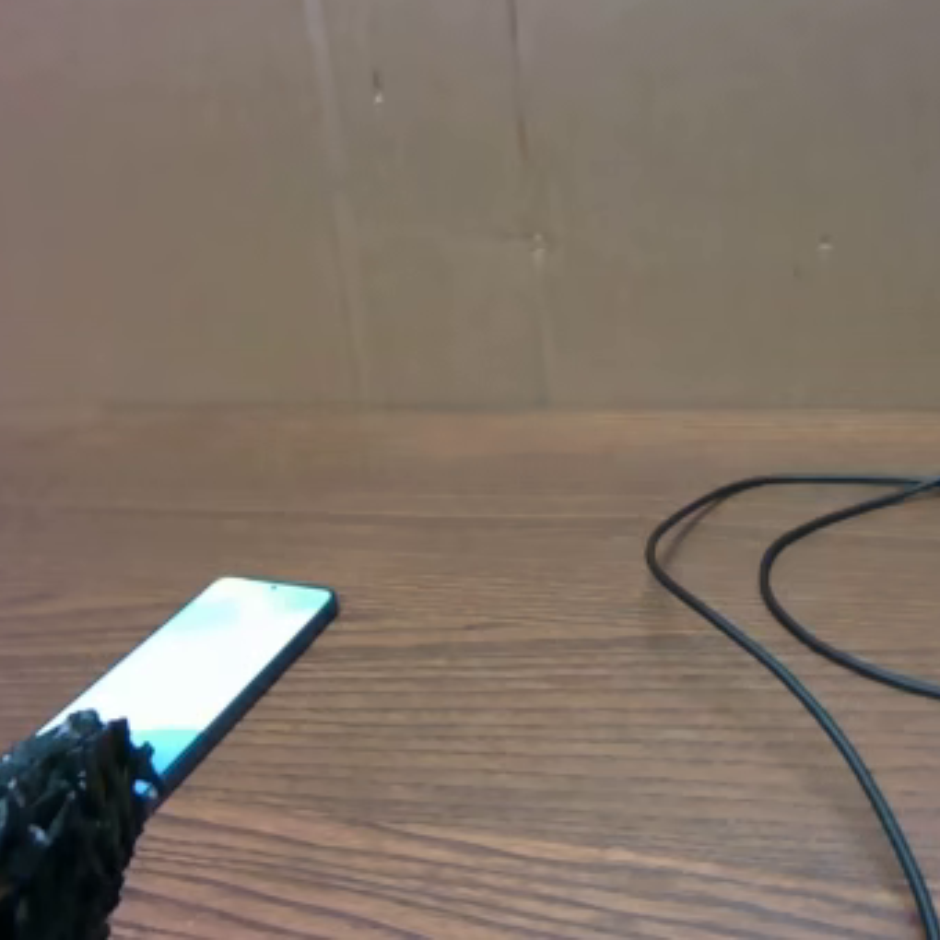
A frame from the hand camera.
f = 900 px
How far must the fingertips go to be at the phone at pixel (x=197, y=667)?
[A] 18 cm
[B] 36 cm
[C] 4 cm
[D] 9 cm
B
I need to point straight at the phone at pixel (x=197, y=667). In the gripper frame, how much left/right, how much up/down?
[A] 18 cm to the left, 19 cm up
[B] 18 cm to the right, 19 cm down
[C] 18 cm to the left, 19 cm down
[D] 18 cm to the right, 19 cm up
C
